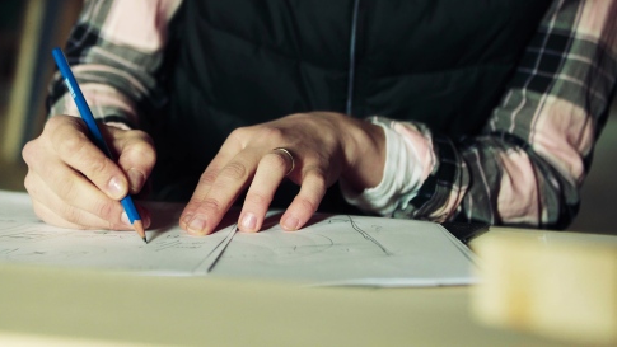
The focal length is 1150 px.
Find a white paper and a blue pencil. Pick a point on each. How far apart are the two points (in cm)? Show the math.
White paper: at (351, 253), depth ~ 78.9 cm
Blue pencil: at (96, 131), depth ~ 87.3 cm
Gap in the image plane ~ 20.3 cm
Depth gap = 87.3 - 78.9 = 8.4 cm
Distance = sqrt(gap in the image plane**2 + depth gap**2) = sqrt(20.3**2 + 8.4**2) = 22.0 cm
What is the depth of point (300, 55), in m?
1.128
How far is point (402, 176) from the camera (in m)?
0.952
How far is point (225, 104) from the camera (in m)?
1.181
